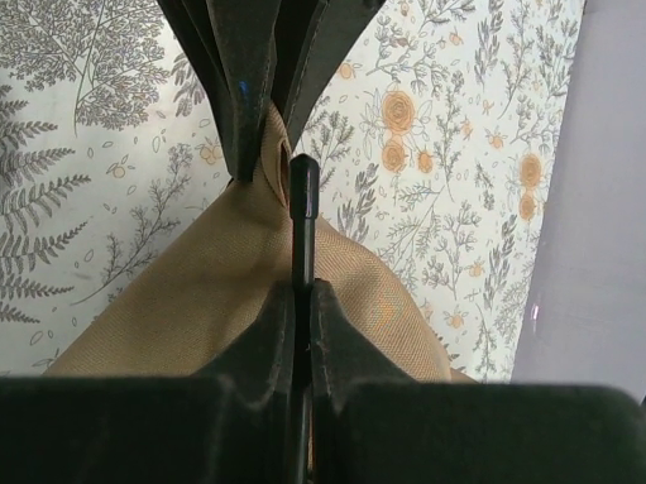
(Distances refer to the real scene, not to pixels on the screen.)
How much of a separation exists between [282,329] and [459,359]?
1.496ft

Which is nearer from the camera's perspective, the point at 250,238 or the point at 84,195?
the point at 250,238

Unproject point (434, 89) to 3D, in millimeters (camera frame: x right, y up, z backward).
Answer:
(107, 148, -476)

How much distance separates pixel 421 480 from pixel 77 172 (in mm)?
334

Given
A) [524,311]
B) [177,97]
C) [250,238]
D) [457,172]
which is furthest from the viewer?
[524,311]

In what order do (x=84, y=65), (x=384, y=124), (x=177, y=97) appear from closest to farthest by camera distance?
(x=84, y=65)
(x=177, y=97)
(x=384, y=124)

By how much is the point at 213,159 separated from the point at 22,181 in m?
0.12

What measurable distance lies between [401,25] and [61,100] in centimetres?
29.8

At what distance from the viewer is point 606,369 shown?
0.51 meters

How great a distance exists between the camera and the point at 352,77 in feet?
1.39

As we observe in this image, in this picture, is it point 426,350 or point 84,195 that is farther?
point 84,195

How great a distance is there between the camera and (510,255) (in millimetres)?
554

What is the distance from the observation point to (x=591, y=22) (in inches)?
23.54

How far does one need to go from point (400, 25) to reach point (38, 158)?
0.32 meters

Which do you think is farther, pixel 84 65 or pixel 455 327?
pixel 455 327

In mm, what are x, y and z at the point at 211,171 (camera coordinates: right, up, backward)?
(-82, 52, -363)

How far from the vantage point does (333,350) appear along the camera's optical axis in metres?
0.09

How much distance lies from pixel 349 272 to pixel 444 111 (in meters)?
0.37

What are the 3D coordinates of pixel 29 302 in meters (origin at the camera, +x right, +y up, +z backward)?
(-0.184, -0.038, -0.305)

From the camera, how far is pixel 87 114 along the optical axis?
0.32 metres

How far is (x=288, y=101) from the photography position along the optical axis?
13.7 centimetres

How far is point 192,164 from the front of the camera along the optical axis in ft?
1.16

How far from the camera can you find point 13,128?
0.960 ft
